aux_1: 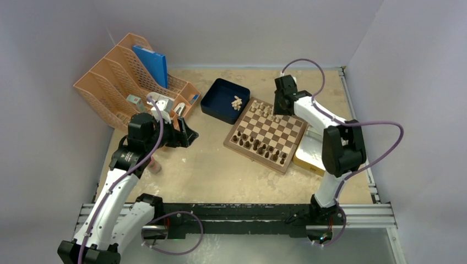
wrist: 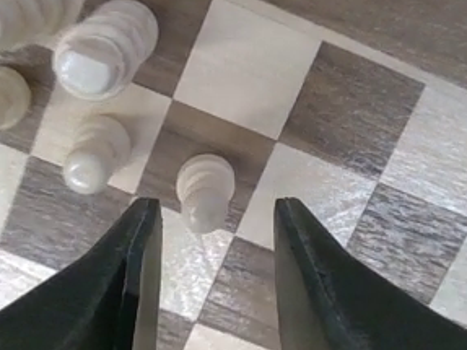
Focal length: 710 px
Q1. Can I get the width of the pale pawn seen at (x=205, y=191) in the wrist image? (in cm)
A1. 1.6cm

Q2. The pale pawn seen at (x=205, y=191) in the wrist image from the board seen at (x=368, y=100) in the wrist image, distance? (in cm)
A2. 5.0cm

